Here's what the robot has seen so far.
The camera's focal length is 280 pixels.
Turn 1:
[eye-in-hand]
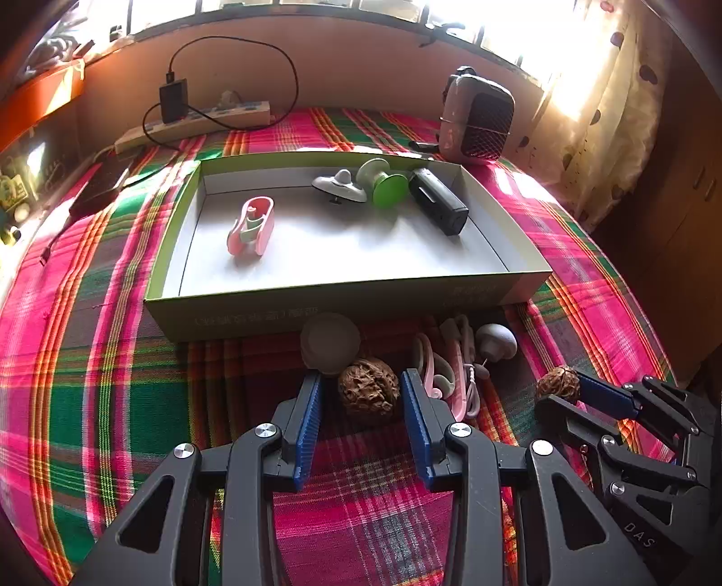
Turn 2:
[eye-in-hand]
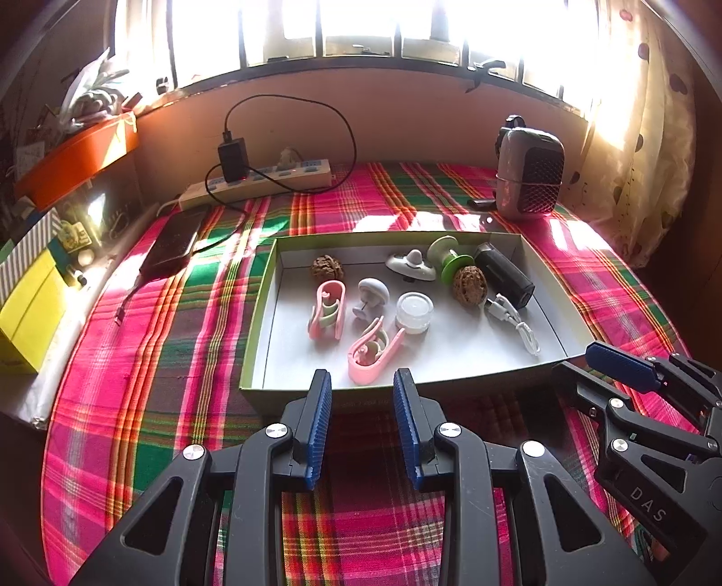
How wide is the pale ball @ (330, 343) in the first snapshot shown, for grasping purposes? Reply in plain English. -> 1.1 inches wide.
